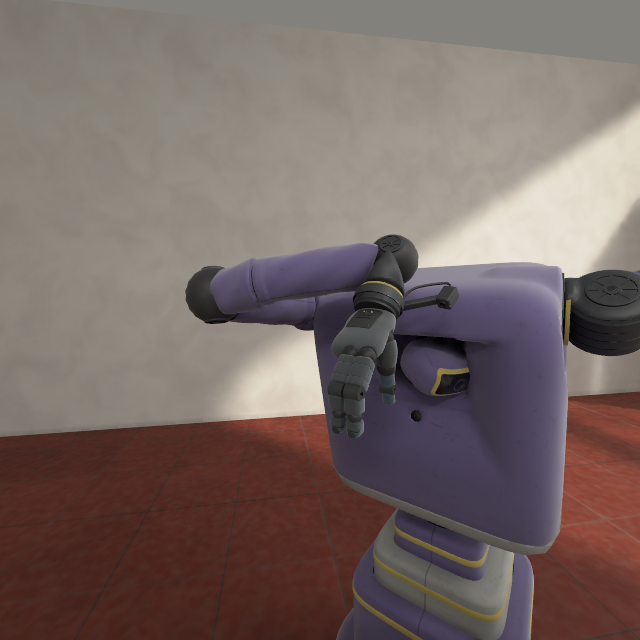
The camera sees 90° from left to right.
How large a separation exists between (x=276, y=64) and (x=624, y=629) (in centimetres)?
386.4

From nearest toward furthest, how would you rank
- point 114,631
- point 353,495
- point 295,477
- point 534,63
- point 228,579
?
point 114,631, point 228,579, point 353,495, point 295,477, point 534,63

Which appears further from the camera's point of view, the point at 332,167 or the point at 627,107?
the point at 627,107

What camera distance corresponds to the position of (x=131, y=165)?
8.613ft

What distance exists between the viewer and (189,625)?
108.7 cm

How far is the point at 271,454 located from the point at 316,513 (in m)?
0.701

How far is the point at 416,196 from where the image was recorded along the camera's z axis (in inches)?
118.31

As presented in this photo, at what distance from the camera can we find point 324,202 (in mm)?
2881

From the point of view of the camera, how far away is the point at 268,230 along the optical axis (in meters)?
2.825

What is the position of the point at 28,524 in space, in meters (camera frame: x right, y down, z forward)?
(-1.445, 1.014, 1.590)

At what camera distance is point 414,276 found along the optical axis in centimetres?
62.8

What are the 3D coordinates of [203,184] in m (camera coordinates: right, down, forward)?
(-0.987, -1.148, 2.718)

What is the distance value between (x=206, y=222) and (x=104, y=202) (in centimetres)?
80.6

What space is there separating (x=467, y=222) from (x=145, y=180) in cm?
290.9

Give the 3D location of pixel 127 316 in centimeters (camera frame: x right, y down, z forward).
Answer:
(-162.2, -2.9, 270.2)

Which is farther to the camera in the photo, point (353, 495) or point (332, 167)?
point (332, 167)

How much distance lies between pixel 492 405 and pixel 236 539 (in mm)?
1479

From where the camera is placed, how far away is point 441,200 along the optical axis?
3.045m

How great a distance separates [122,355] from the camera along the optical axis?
8.918 feet

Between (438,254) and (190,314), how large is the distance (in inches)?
92.57

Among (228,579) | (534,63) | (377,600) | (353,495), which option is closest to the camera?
(377,600)

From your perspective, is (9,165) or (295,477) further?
(9,165)

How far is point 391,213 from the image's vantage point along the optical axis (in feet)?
9.779
